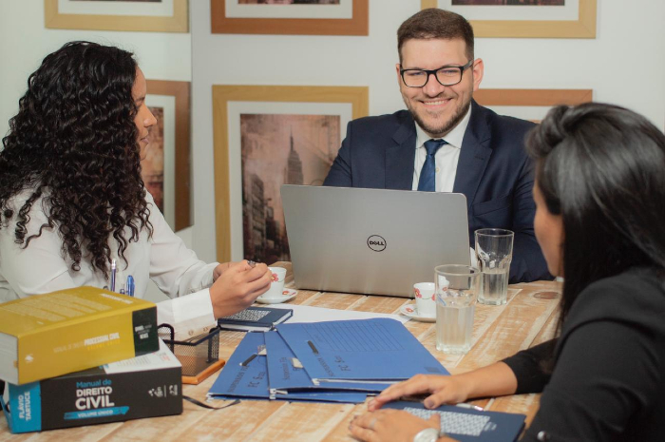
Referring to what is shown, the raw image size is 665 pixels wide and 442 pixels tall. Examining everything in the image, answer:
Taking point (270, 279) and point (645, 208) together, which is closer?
point (645, 208)

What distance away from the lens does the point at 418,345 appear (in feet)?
4.63

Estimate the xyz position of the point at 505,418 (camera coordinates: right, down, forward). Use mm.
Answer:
(260, 297, 1097)

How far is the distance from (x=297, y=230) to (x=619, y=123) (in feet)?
3.16

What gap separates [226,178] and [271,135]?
0.27 meters

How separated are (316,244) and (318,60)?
4.60 ft

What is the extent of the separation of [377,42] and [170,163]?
987 mm

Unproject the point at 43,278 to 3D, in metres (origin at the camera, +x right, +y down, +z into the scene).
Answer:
(-0.61, 0.12, 1.54)

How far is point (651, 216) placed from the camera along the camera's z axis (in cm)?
93

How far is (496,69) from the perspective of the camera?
9.43 ft

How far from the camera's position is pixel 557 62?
284 cm

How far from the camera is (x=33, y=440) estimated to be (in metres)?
1.05

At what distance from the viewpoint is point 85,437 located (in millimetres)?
1058

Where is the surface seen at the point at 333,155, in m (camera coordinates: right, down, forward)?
(0.01, -0.27, 3.06)

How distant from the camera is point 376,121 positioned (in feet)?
8.51

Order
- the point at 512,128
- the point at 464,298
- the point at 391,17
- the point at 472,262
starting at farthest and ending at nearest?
the point at 391,17 > the point at 512,128 > the point at 472,262 > the point at 464,298

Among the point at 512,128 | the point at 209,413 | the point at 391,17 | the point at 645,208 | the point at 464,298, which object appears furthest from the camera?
the point at 391,17

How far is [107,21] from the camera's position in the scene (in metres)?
2.78

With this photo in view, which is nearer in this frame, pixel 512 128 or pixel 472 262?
pixel 472 262

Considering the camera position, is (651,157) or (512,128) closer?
(651,157)

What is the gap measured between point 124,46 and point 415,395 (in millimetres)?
2125

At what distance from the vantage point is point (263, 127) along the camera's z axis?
309 centimetres

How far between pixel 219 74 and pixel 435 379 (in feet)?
7.19
